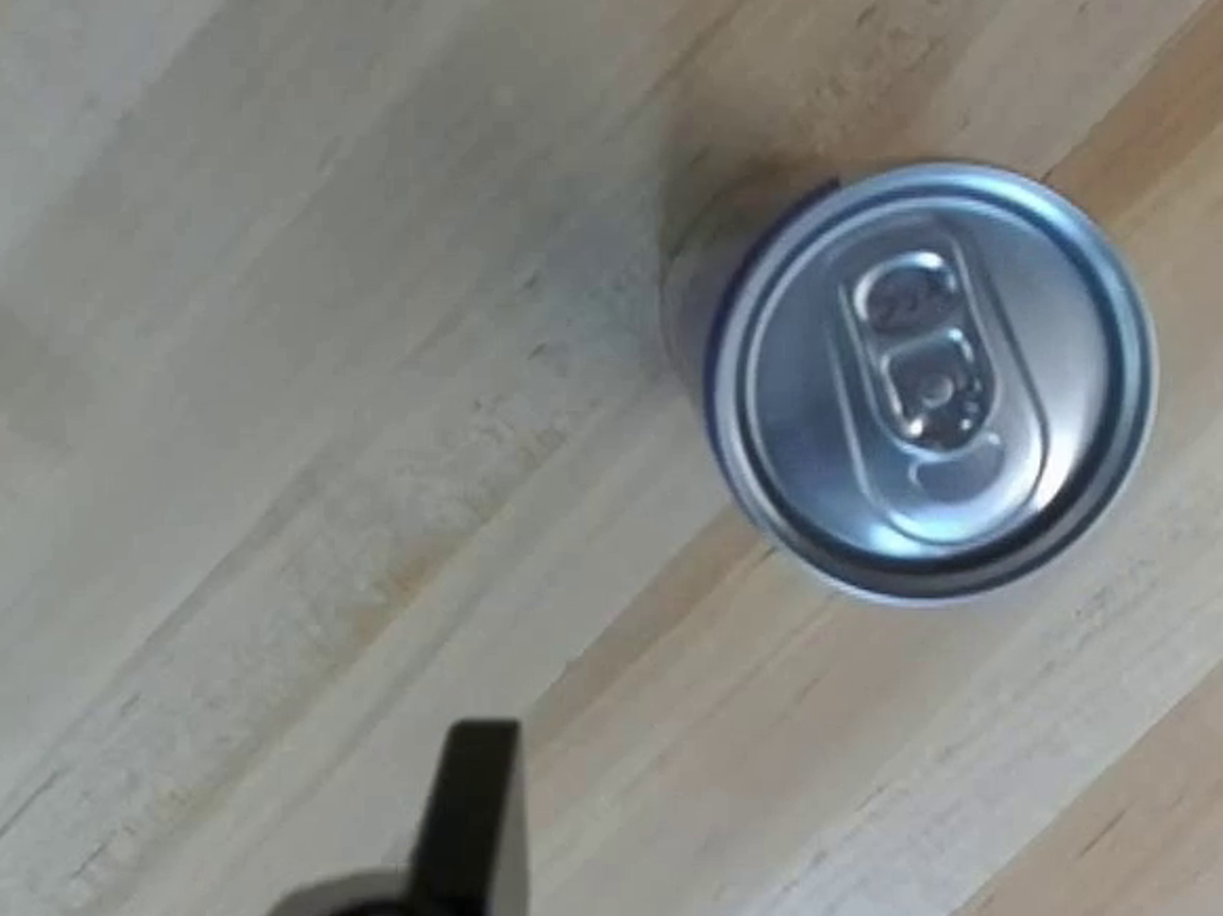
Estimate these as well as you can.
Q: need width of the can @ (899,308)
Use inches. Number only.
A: 2.1
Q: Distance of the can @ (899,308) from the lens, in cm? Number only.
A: 17.6
